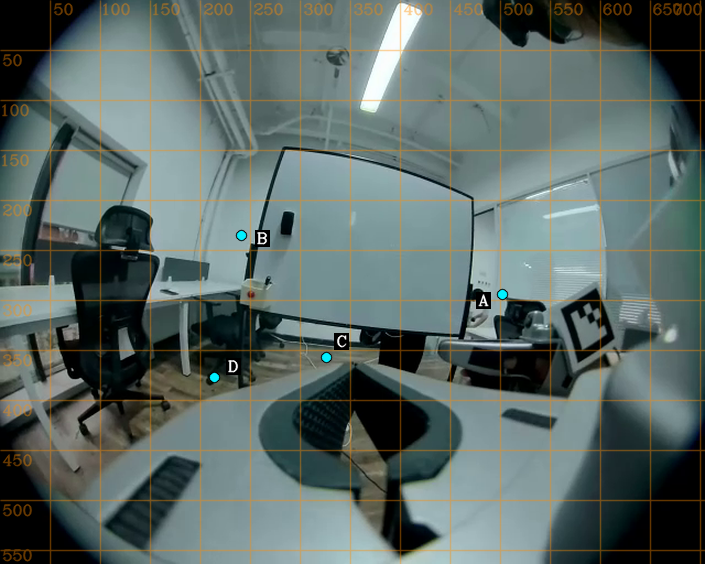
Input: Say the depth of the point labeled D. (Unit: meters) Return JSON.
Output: {"answer_m": 1.13}
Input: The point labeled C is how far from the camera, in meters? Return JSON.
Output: {"answer_m": 2.20}
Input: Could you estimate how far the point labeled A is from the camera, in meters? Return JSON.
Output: {"answer_m": 1.70}
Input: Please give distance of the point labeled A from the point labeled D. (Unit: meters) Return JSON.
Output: {"answer_m": 3.31}
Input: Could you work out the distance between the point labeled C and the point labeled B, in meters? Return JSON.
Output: {"answer_m": 2.14}
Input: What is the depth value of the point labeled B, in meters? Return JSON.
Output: {"answer_m": 2.11}
